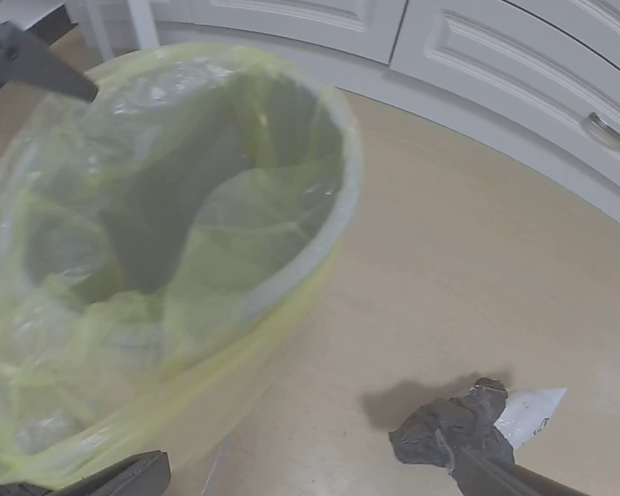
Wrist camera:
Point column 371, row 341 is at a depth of 14.6 inches.
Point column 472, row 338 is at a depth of 15.0 inches.
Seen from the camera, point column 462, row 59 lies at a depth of 18.0 inches.
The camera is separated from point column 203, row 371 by 4.9 inches.
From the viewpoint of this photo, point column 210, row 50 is 8.6 inches away.
